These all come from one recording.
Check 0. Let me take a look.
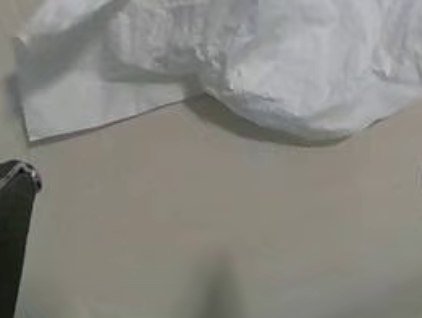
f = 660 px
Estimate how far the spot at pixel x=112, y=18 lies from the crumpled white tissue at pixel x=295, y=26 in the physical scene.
About 6.2 centimetres.
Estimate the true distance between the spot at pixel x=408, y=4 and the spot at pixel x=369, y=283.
About 8.7 centimetres.
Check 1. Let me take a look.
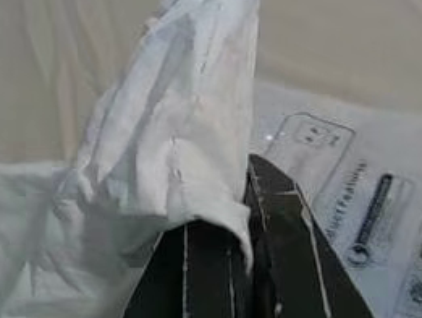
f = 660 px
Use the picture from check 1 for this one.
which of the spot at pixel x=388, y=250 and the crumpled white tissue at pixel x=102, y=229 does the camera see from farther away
The spot at pixel x=388, y=250.
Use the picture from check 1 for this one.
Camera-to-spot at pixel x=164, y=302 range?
About 7.3 centimetres.
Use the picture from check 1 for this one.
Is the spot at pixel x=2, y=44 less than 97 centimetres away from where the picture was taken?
Yep.
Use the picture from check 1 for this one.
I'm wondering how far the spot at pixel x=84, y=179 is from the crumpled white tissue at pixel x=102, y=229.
About 0.8 centimetres.
